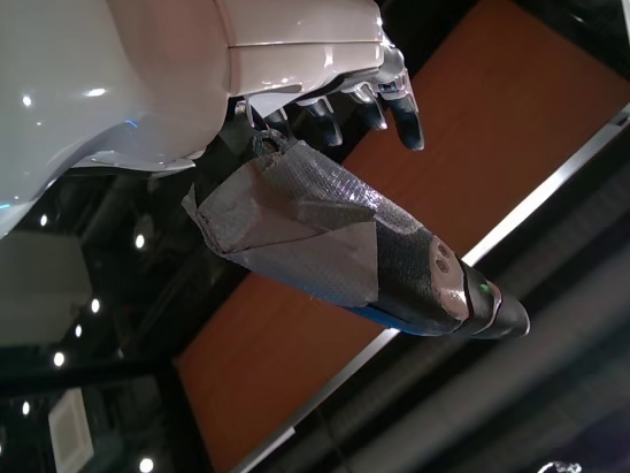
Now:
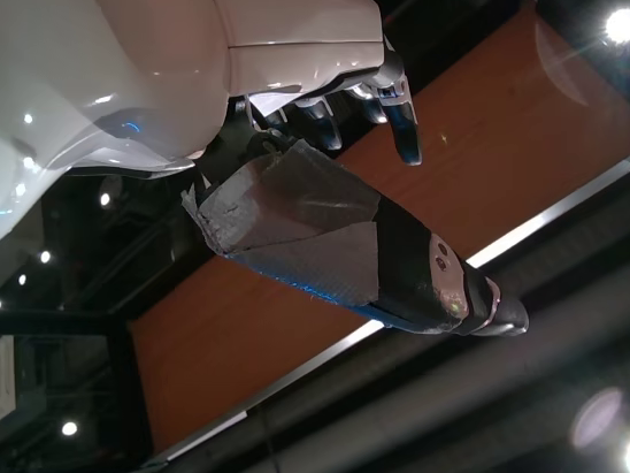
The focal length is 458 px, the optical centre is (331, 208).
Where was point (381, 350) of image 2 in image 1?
[432, 341]
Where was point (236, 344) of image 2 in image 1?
[275, 363]
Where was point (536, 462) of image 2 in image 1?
[611, 429]
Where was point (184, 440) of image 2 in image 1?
[243, 461]
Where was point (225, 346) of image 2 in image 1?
[266, 367]
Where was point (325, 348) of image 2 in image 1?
[357, 353]
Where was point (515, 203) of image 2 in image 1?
[511, 182]
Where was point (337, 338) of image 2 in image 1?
[366, 343]
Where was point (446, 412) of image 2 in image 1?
[509, 393]
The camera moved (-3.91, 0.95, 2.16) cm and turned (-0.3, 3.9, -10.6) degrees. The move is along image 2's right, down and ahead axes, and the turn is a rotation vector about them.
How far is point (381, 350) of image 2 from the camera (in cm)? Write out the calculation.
In image 1: (432, 341)
Lens distortion: small
With the camera's turn undone = (432, 341) rotated by (0.3, -3.9, 10.6) degrees = (374, 350)
Disparity in x = 374 − 381 = -7 px, too small to triangulate
Depth by eye ≈ 308.2 cm
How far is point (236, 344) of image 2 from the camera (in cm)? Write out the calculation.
In image 1: (275, 363)
Lens distortion: small
With the camera's turn undone = (275, 363) rotated by (0.3, -3.9, 10.6) degrees = (216, 346)
Disparity in x = 216 − 236 = -20 px
Pixels from centre = 216 − 331 = -115 px
Depth = (focal length × move right − pixels from centre × move ahead) ÷ disparity = (458 × (-3.91) − (-115) × 2.16) ÷ (-20) = (-1790.78 − (-248.4)) ÷ (-20) = -1542.38 ÷ (-20) = 77.1 cm
